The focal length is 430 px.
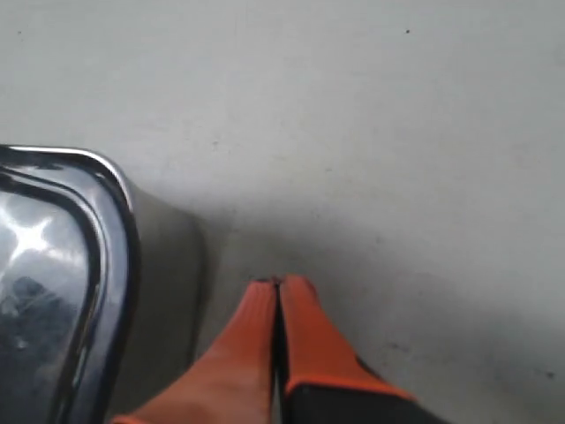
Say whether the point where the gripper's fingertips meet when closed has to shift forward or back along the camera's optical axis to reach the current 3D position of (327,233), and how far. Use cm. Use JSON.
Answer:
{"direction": "forward", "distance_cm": 6.3}

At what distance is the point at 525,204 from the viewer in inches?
6.15

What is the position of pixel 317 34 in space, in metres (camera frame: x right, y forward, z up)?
(0.017, 0.211, 0.077)

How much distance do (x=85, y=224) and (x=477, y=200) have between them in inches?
5.49

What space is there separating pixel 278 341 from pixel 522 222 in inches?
4.05

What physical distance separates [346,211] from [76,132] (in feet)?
0.573

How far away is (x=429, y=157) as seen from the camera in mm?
174

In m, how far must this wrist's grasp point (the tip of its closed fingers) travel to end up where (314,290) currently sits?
0.061

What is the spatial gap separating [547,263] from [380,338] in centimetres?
6.3

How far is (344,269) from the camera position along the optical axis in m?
0.176

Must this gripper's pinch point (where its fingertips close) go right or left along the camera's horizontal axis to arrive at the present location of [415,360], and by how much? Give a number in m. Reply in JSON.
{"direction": "right", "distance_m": 0.049}

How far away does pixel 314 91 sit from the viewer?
20.3cm

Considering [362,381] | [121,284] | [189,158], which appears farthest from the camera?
[189,158]

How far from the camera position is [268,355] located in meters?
0.079

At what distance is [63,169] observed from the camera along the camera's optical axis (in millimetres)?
154

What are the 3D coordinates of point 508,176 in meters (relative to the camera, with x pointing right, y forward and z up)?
(0.084, 0.161, 0.006)

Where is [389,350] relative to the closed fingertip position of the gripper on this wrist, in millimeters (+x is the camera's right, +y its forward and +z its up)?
(41, 41, -26)

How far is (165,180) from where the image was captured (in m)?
0.225

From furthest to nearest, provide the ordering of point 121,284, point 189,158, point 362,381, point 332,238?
point 189,158
point 332,238
point 121,284
point 362,381

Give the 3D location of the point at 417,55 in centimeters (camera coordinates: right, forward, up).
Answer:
(5.8, 18.7, 5.9)

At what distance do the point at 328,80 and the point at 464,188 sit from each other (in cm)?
7.8

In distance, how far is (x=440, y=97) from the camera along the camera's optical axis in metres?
0.179

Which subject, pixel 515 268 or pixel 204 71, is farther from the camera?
pixel 204 71

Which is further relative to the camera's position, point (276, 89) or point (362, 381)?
point (276, 89)

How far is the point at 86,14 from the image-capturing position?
11.35 inches

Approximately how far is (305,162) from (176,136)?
3.00 inches

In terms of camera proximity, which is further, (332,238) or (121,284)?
(332,238)
